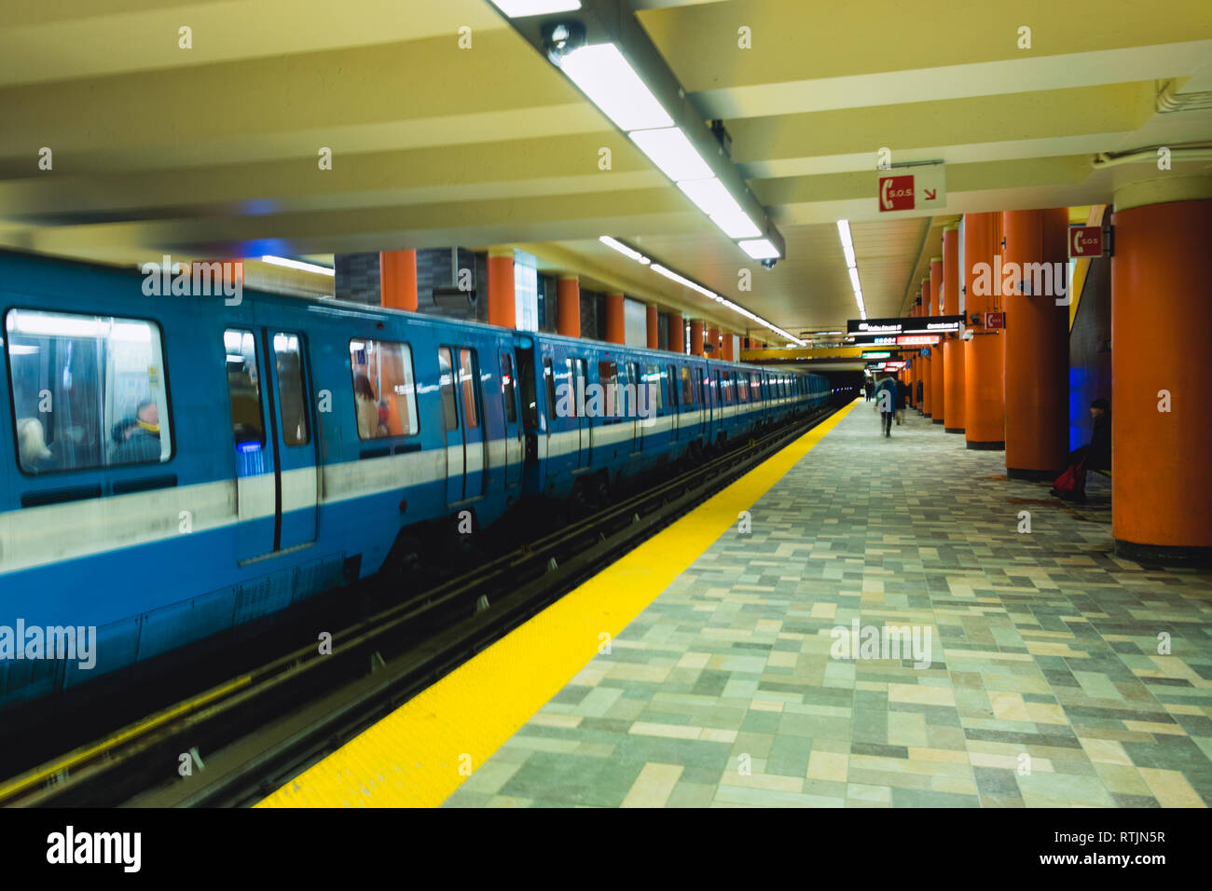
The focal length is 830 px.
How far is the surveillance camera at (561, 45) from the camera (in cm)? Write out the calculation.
Edges: (558, 20), (558, 65)
Real size ≈ 17.9 cm
Size in the image = 65 - 20 = 45 px
Depth = focal length · real size / size in the image = 830 · 17.9 / 45 = 330.2 cm
